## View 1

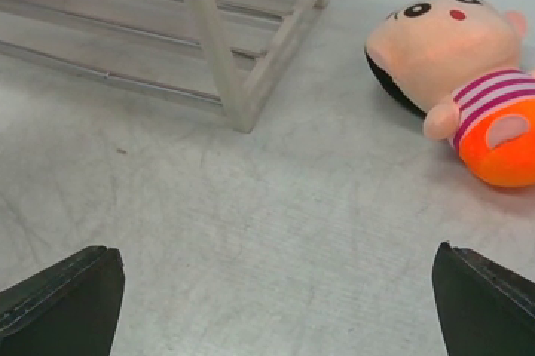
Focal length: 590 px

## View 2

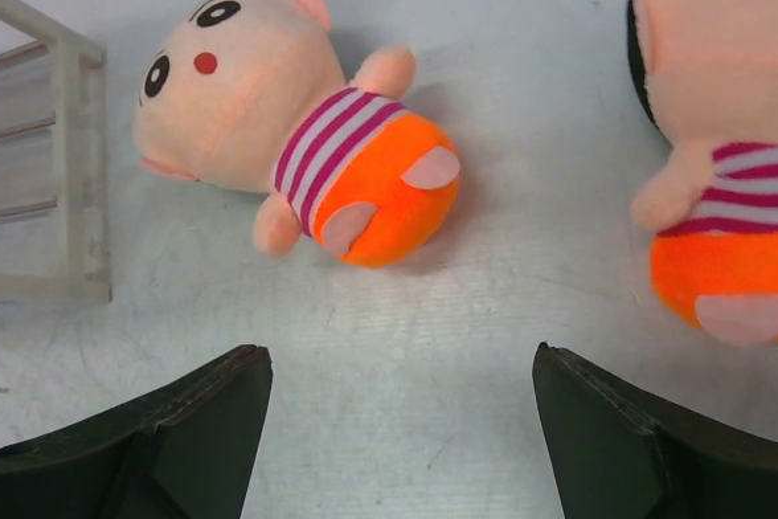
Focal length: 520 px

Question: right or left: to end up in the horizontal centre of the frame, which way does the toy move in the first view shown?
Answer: Left.

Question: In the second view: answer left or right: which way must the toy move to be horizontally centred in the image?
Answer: Right.

